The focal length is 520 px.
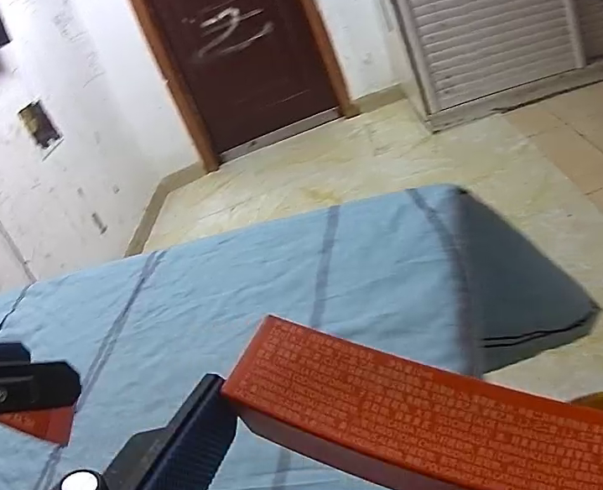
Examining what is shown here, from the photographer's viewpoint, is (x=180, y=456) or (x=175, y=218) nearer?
(x=180, y=456)

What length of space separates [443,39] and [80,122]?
166.6 cm

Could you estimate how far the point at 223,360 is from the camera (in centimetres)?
28.3

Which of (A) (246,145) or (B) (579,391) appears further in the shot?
(A) (246,145)

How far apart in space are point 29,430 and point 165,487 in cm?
13.3

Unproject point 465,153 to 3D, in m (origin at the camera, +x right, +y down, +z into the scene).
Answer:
(0.636, -0.365, 1.931)

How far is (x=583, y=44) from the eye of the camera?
1.965 meters

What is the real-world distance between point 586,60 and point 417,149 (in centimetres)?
92.9

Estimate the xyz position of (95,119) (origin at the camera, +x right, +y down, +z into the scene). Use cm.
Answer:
(-104.9, -59.7, 236.3)

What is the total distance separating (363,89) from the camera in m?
2.700

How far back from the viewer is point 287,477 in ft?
0.660

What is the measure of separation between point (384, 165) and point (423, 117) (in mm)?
316

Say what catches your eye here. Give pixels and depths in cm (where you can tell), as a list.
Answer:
- blue sheet [248,318]
- orange box [437,431]: 9.5 cm

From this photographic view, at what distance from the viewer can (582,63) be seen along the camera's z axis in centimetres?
197.4

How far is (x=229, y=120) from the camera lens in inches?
110.35

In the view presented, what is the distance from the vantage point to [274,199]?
7.448ft

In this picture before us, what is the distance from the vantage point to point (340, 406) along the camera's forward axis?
104mm

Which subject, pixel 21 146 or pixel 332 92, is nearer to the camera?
pixel 21 146
